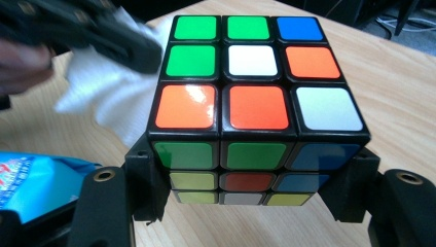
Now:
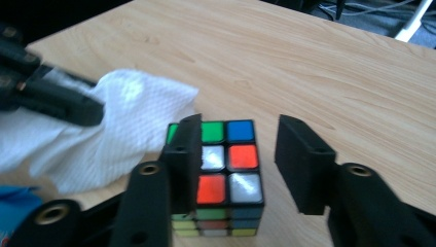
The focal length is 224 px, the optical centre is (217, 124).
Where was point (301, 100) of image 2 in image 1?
hidden
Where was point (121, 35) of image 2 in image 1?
hidden
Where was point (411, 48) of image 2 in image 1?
out of view
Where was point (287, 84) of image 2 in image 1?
hidden
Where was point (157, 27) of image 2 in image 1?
hidden
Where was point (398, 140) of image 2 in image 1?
out of view
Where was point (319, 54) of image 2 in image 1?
[370, 74]
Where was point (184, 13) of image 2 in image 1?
hidden
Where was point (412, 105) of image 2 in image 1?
out of view
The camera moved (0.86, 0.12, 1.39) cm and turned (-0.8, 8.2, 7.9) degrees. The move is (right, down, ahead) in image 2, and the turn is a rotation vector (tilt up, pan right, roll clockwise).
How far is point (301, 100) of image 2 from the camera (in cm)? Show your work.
Same point in image 1: hidden, so can't triangulate
Depth by eye: about 22.7 cm
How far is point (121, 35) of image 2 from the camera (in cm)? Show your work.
Same point in image 1: hidden, so can't triangulate
Depth by eye: about 33.7 cm
